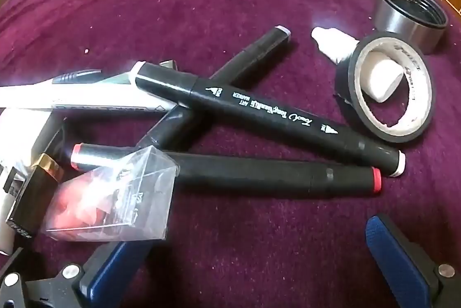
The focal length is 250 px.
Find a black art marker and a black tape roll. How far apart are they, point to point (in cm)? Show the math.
Black art marker: pixel (192, 90), depth ~ 11.1 cm
Black tape roll: pixel (390, 44), depth ~ 11.6 cm
Offset across the image ~ 10.6 cm
Depth offset = 11.6 - 11.1 = 0.5 cm
Total distance = sqrt(offset across the image**2 + depth offset**2) = sqrt(10.6**2 + 0.5**2) = 10.6 cm
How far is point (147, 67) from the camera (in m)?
0.11
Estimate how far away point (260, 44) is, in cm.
14.8
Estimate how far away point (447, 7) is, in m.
0.18
